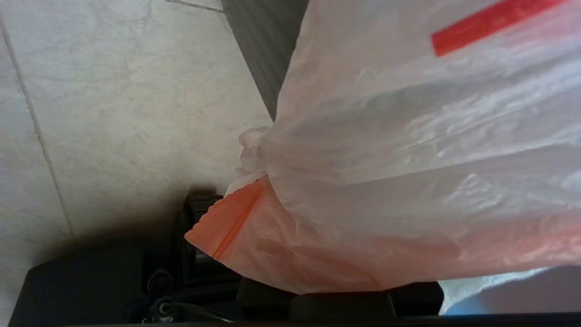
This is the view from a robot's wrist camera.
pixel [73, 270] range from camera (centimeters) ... 41
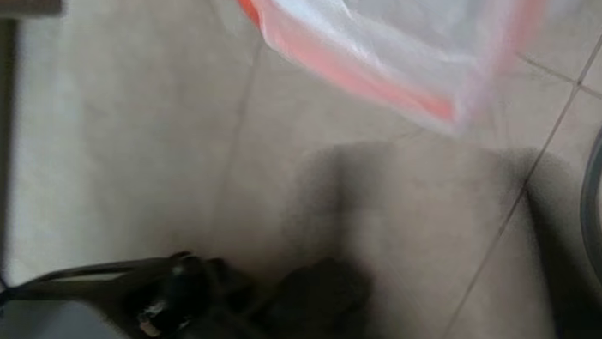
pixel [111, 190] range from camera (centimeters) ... 78
